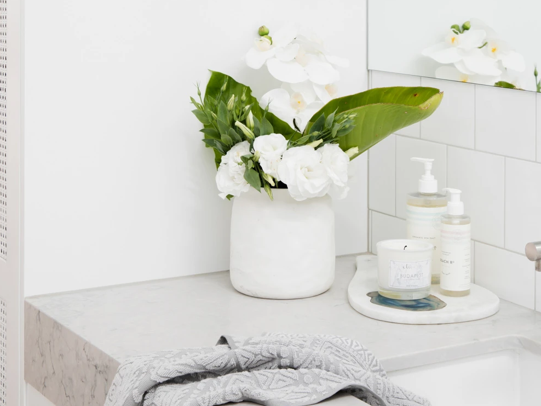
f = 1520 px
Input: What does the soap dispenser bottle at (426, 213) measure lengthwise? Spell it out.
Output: Twenty centimetres.
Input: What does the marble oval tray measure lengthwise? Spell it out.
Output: Twenty-three centimetres.
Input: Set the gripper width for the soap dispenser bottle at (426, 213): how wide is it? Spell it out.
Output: Six centimetres.
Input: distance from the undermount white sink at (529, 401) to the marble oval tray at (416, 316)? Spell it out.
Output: Twenty-one centimetres.
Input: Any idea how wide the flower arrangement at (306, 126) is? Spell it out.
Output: Thirty-eight centimetres.
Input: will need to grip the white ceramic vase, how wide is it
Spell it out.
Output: Twenty centimetres.
